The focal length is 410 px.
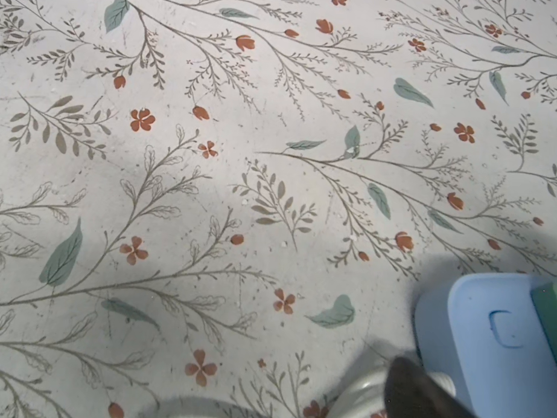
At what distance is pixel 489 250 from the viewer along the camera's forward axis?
0.970 feet

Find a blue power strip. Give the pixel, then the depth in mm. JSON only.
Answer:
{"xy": [492, 353], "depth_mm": 229}

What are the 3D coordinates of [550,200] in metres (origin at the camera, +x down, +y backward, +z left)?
(-0.010, -0.335, -0.180)

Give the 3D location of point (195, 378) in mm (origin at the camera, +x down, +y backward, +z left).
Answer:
(74, -200, 41)

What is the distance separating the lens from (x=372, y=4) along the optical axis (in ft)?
1.201

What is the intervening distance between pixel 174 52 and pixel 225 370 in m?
0.191

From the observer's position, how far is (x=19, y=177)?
198mm

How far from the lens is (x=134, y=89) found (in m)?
0.246

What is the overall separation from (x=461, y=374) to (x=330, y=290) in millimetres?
65

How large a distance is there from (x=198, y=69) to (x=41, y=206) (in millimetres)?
137

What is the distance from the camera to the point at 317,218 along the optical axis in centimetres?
25.9

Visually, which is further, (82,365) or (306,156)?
(306,156)

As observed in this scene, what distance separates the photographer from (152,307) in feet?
0.666

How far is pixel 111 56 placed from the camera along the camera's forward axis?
25.0 cm

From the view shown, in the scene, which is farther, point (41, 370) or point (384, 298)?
point (384, 298)

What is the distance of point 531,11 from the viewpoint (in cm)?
43.9

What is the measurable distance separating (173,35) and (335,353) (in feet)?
0.704
